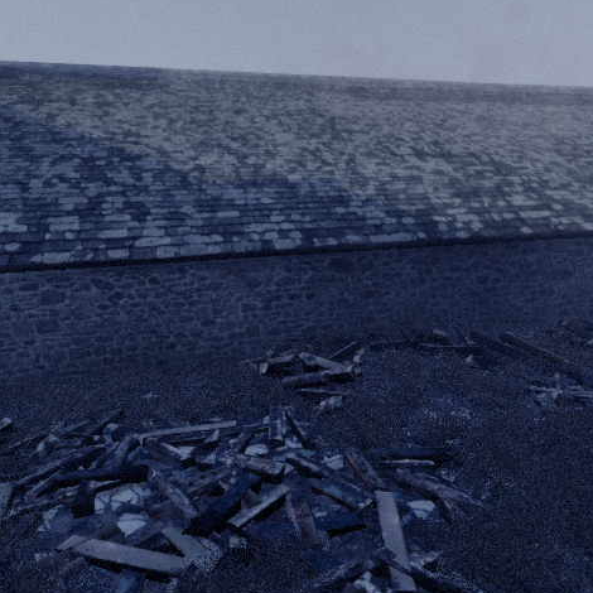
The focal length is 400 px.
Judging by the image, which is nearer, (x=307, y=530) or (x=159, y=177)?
(x=307, y=530)

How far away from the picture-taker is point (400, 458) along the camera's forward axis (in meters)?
4.69

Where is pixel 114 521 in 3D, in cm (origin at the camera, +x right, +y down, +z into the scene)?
(-201, 248, 413)

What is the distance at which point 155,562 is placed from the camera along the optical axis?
3.34m

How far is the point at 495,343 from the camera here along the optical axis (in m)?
9.00

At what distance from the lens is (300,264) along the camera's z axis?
995 centimetres

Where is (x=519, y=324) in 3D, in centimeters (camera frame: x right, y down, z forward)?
(591, 81, 1097)

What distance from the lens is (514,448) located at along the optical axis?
4.71m

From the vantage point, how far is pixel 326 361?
8.41m

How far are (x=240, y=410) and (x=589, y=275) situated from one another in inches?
453

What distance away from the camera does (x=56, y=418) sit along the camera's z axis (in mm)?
6422

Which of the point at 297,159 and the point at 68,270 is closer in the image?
the point at 68,270

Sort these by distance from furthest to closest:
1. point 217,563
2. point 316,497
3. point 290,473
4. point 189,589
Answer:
point 290,473 → point 316,497 → point 217,563 → point 189,589

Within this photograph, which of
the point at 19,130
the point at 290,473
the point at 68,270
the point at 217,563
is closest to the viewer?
the point at 217,563

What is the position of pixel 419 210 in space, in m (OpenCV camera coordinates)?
(3.33, -2.29, 11.44)

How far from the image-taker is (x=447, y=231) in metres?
11.0

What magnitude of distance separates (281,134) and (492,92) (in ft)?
34.5

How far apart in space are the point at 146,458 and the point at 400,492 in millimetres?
3525

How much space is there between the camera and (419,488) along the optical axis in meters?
4.38

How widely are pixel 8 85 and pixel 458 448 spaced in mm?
15345

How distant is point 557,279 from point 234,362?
9.63 meters

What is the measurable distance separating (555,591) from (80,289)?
9074 mm

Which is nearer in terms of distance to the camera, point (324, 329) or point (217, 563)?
point (217, 563)
